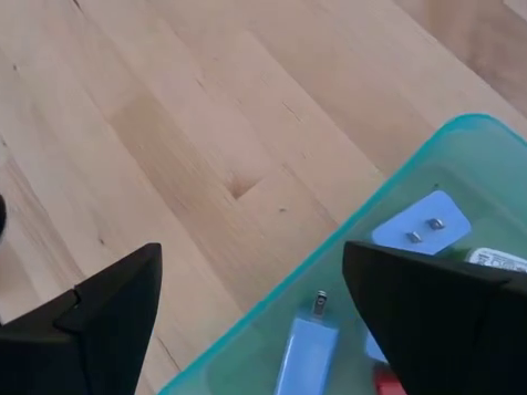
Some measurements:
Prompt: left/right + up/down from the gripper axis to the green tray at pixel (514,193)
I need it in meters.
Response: right 0.181, down 0.024

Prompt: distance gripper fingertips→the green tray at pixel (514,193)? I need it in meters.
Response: 0.222

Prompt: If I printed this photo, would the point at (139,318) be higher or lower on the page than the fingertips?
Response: lower

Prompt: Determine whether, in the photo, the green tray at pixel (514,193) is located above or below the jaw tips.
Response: above

